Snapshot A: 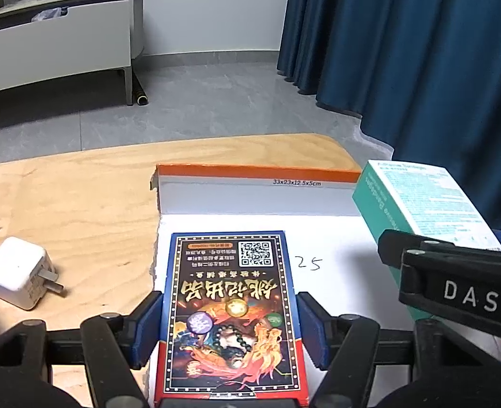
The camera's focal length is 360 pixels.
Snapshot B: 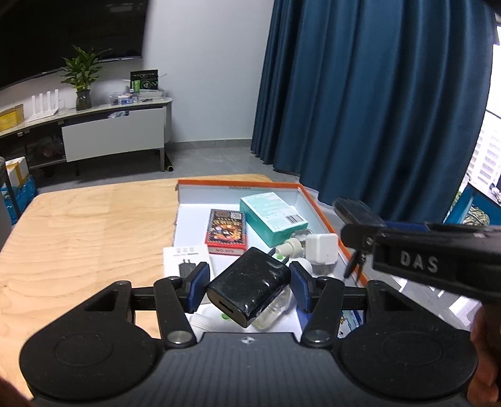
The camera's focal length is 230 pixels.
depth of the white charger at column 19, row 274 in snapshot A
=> About 19.4 centimetres.
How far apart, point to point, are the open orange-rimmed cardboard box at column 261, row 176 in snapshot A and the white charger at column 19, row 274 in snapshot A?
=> 18.9 centimetres or so.
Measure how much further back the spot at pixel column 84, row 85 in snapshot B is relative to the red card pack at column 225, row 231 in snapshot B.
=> Just about 61.9 centimetres.
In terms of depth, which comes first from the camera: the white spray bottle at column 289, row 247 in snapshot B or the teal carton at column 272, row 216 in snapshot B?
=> The white spray bottle sits closer.
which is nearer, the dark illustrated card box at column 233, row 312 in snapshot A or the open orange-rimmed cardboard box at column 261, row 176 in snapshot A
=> The dark illustrated card box is nearer the lens.
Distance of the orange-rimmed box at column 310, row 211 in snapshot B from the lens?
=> I'd estimate 39.3 centimetres.
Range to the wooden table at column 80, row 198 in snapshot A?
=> Maybe 29.6 centimetres.
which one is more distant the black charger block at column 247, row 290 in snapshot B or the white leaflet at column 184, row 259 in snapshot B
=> Farther: the white leaflet
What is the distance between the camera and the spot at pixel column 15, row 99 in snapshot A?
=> Estimated at 120.6 centimetres.
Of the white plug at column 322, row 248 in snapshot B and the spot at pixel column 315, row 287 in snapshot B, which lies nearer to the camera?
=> Should be the spot at pixel column 315, row 287 in snapshot B.
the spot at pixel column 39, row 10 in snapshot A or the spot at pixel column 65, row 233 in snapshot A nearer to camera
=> The spot at pixel column 65, row 233 in snapshot A is closer.
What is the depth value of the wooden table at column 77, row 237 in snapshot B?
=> About 30.0 centimetres from the camera.
